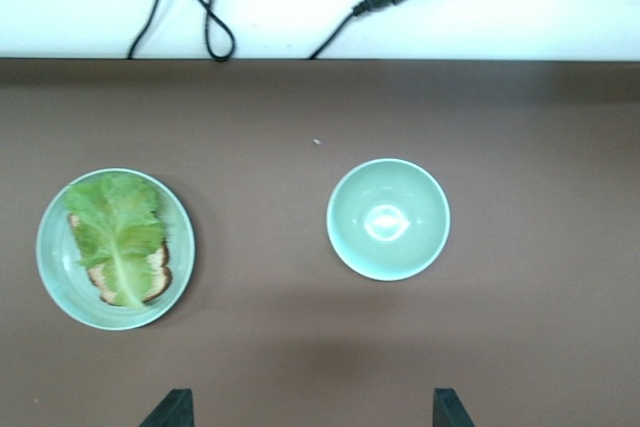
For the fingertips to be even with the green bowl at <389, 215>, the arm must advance 33.3 cm.
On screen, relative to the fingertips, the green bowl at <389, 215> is higher.
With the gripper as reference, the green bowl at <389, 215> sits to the right.
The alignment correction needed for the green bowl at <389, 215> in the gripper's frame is 6.9 cm right and 6.7 cm up.
